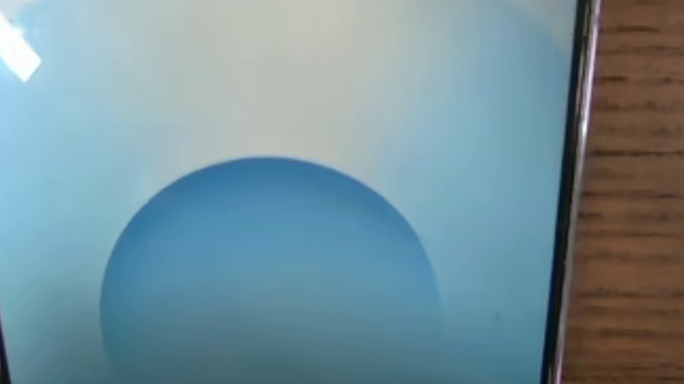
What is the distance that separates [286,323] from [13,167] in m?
0.036

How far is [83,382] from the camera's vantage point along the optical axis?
3.22 inches

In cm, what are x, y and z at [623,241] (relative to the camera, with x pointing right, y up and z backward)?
(3.6, -0.7, -9.2)

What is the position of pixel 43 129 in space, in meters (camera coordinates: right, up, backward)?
(-0.033, 0.007, -0.073)

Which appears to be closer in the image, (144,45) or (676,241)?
(144,45)

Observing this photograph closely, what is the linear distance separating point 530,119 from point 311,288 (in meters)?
0.031

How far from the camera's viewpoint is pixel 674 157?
3.53 inches

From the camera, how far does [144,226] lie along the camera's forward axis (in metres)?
0.077

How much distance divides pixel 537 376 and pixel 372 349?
2.1cm

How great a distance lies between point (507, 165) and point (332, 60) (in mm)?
23

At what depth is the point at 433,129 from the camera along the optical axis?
7.7cm

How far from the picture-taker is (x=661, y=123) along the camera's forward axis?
88mm

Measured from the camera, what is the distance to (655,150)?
89mm

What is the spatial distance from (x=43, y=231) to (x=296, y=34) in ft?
0.120

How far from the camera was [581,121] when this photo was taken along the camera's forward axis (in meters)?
0.080

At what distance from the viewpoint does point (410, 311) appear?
8.3 centimetres

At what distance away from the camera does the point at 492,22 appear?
0.245ft

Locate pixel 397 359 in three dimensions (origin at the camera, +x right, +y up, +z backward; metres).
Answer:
(0.007, -0.021, -0.085)
